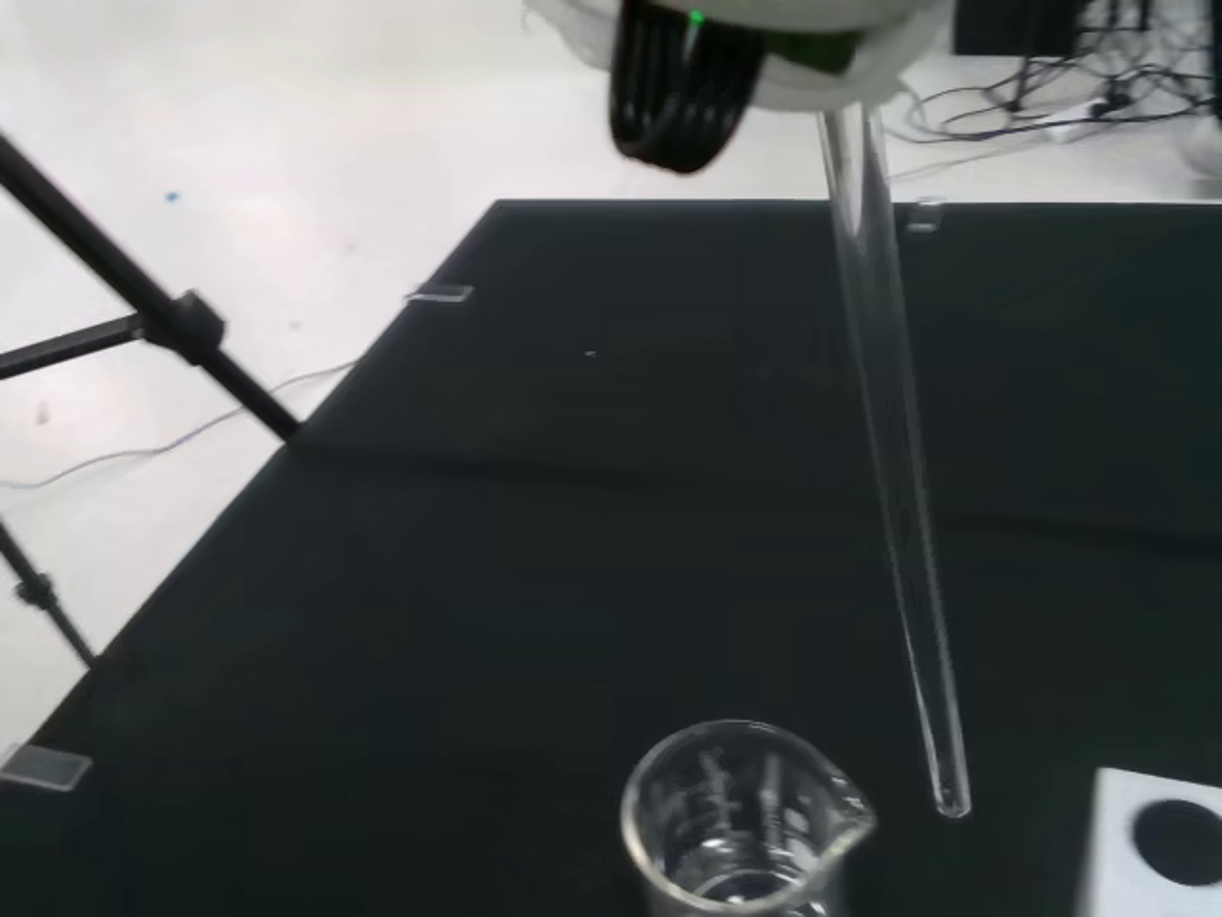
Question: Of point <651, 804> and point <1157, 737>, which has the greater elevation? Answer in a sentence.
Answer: Point <651, 804> is higher.

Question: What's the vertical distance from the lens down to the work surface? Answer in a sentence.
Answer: The camera is at 40.4 centimeters.

